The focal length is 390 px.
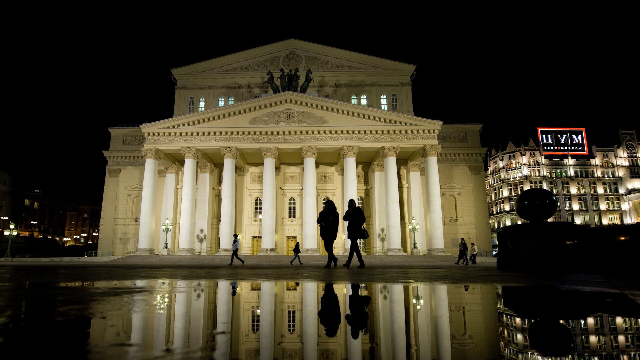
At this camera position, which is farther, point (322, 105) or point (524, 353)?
point (322, 105)

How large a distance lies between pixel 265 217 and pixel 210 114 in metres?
8.62

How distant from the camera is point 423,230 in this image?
100 feet

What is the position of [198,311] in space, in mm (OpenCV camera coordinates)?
(-968, 1043, 3068)

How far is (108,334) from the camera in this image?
1.99 m

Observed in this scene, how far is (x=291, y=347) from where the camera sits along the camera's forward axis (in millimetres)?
2137

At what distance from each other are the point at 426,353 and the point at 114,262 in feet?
85.1

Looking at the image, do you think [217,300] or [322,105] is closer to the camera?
[217,300]

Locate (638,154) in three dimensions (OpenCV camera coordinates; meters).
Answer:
(55.53, -4.51, 67.38)

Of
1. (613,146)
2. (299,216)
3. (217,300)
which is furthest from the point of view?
(613,146)

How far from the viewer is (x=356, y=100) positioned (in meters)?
36.7

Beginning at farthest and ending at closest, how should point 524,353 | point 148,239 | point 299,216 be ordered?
point 299,216 > point 148,239 > point 524,353

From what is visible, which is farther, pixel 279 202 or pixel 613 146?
pixel 613 146

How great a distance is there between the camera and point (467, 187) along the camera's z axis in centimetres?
3462

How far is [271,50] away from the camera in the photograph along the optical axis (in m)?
36.5

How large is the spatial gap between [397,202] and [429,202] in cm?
242

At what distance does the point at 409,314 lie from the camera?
10.4ft

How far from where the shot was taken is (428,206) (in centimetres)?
2817

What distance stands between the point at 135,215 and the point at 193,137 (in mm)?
10993

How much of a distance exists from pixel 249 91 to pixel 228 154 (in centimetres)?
1047

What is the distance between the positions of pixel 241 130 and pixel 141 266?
564 inches

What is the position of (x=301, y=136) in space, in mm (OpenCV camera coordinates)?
(-1398, -3204, 28656)

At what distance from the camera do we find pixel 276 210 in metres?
32.8
